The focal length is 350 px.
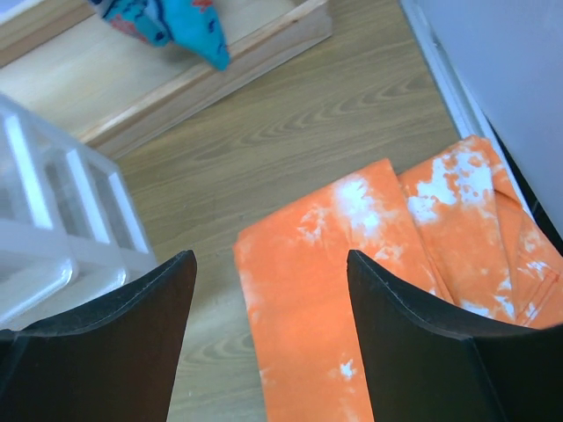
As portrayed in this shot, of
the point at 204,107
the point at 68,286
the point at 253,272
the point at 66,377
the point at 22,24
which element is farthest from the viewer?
the point at 22,24

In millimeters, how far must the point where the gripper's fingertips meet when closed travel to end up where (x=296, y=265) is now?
173

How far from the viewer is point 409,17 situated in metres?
0.412

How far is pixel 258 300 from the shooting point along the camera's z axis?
318 mm

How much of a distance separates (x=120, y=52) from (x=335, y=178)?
1.103 ft

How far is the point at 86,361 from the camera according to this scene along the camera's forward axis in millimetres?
68

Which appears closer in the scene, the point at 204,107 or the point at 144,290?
the point at 144,290

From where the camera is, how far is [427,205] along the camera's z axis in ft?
1.045

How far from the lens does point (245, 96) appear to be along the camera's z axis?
413 mm

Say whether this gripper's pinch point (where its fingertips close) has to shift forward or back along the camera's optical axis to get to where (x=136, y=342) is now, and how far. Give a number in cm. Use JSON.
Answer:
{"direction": "back", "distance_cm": 5.9}

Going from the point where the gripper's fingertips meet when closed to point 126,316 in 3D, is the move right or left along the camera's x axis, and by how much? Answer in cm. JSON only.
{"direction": "left", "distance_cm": 3.3}

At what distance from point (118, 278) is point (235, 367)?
14.1 centimetres

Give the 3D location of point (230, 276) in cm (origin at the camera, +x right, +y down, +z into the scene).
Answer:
(-5.6, 6.7, 36.3)

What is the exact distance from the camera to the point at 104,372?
0.074 metres

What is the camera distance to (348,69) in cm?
40.2

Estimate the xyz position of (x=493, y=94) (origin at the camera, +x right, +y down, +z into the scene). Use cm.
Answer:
(23.8, -13.4, 38.6)

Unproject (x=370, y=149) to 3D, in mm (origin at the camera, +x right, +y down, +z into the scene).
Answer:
(94, -68, 374)

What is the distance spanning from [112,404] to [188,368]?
0.974 feet

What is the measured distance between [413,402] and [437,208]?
269 mm

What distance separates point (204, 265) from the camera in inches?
14.57

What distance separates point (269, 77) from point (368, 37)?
12.7 cm

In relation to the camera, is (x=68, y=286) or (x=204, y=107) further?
(x=204, y=107)

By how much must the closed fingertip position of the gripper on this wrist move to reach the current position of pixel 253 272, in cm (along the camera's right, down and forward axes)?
(-2.2, 3.6, 17.3)

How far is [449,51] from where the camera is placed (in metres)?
0.433

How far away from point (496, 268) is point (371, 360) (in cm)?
22.7

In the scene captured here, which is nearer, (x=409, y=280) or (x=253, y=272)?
(x=409, y=280)

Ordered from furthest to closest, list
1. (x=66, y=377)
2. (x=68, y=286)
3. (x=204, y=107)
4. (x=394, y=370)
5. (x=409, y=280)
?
1. (x=204, y=107)
2. (x=409, y=280)
3. (x=68, y=286)
4. (x=394, y=370)
5. (x=66, y=377)
